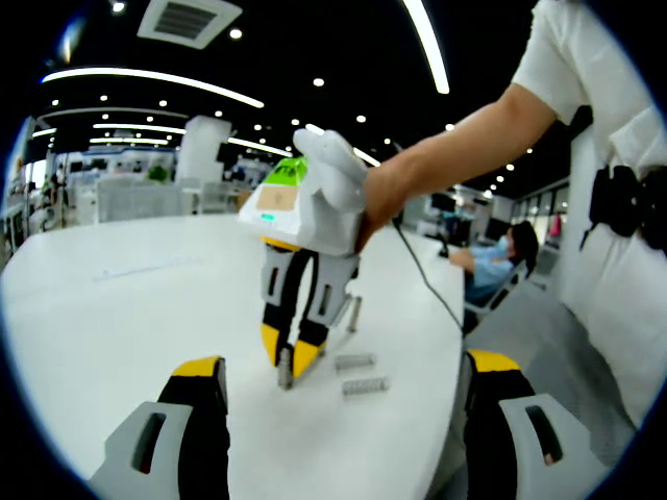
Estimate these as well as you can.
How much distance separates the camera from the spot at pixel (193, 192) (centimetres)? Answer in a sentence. Along the camera's viewing axis, the spot at pixel (193, 192) is 234.3 centimetres out.
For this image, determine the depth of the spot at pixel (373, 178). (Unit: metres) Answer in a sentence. Measured from the camera, the spot at pixel (373, 178) is 0.184 metres away.
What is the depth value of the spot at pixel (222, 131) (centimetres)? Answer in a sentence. The distance from the camera to the spot at pixel (222, 131) is 444.8 centimetres.
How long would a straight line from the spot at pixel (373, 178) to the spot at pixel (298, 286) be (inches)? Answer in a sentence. In the real scene, the spot at pixel (373, 178) and the spot at pixel (298, 286) are separated by 4.7 inches, point to point.
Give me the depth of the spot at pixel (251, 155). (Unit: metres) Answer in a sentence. The camera sees the spot at pixel (251, 155) at a depth of 5.537 metres.
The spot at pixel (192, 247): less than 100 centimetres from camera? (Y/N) Y
